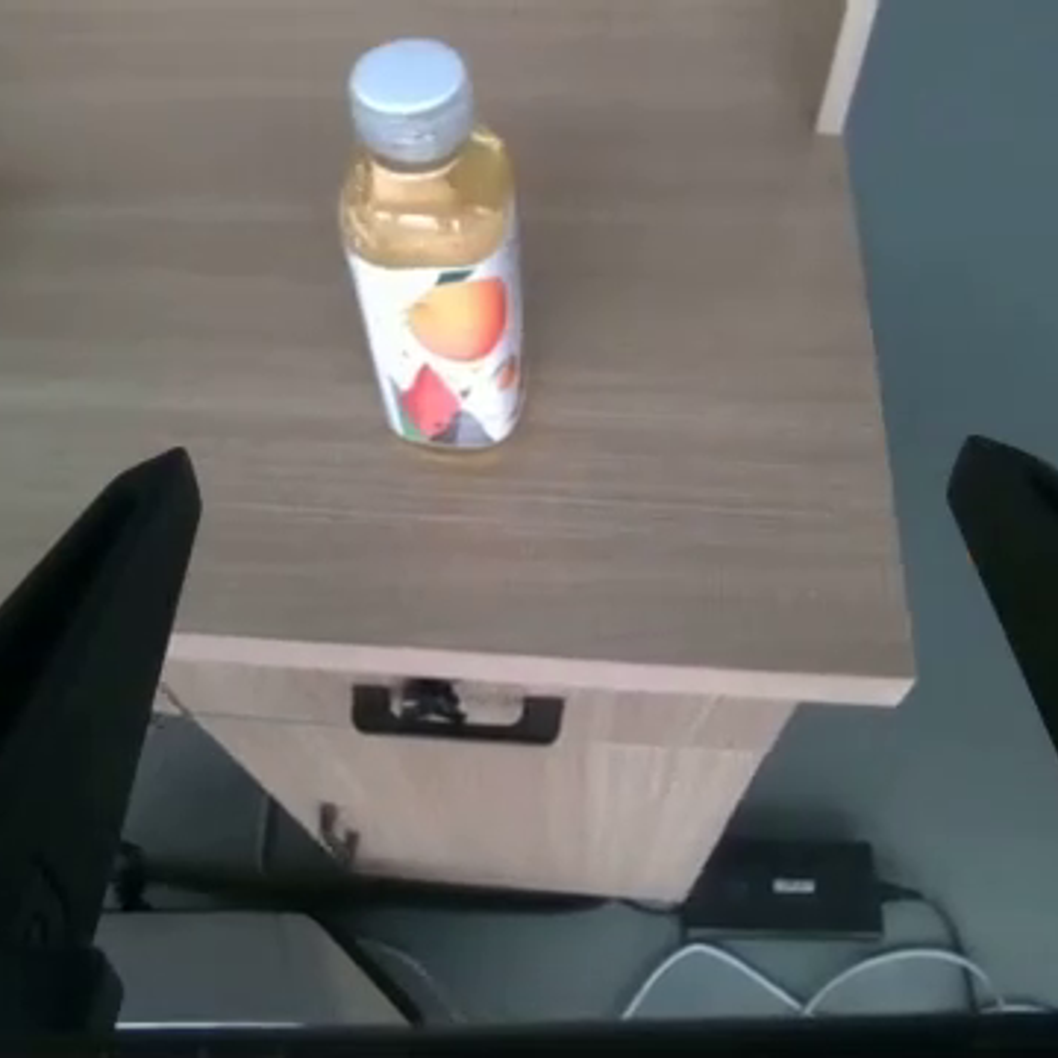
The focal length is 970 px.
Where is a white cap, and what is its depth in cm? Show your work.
Pixel: (412, 101)
Edge pixels: (351, 101), (471, 101)
Size in pixels = 471 - 351 = 120 px
Physical size: about 3.9 cm
Depth = focal length * physical size / size in pixels = 970 * 3.9 / 120 = 31.5 cm
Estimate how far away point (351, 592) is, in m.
0.43
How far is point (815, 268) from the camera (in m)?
0.51
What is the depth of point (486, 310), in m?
0.37
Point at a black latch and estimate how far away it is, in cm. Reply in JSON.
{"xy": [412, 706], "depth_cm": 47.5}
